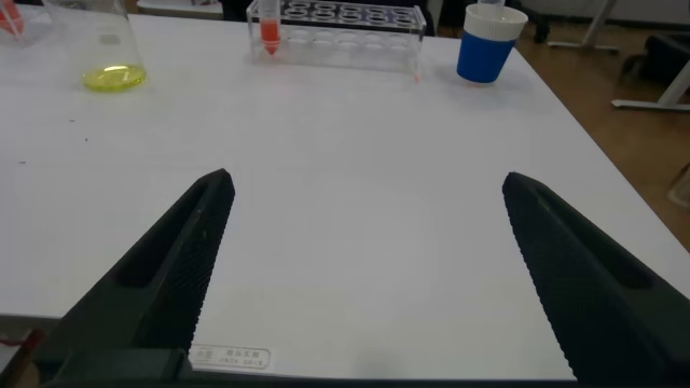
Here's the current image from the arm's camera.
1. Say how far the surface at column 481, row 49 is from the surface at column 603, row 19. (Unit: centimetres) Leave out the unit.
289.2
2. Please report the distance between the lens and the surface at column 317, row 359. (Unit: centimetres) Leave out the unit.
21.5
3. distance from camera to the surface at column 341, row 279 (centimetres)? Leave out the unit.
25.7
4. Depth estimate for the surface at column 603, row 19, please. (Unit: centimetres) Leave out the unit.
251.7
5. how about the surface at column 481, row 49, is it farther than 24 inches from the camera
No
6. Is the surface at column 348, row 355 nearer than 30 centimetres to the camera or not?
Yes
